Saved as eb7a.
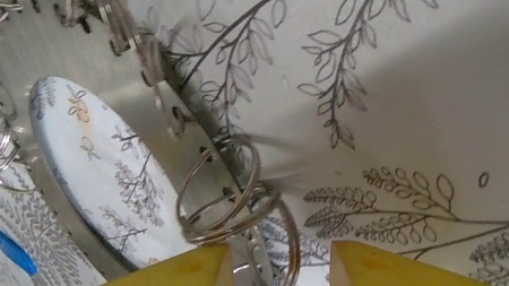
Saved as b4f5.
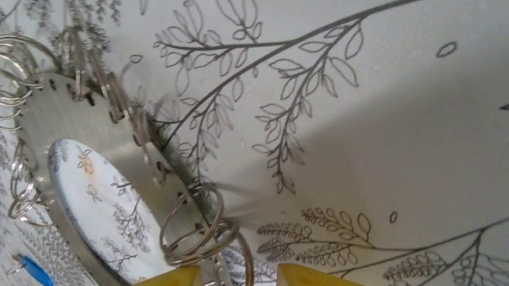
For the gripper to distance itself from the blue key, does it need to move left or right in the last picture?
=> Right.
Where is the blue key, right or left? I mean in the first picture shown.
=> Left.
